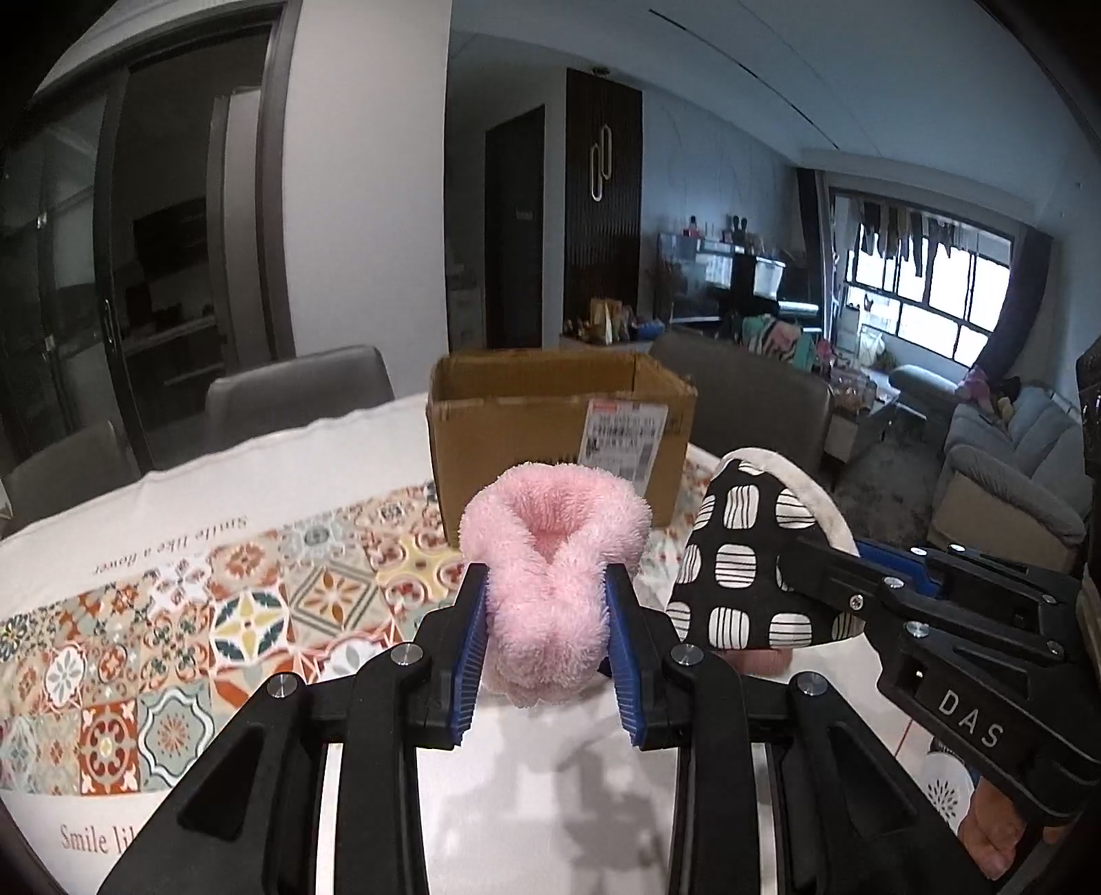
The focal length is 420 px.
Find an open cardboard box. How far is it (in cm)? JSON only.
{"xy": [561, 427], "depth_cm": 34.9}
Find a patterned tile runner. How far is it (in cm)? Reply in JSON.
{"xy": [207, 620], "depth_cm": 28.8}
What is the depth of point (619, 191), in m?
2.465
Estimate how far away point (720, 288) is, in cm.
330.3
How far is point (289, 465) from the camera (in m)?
0.539
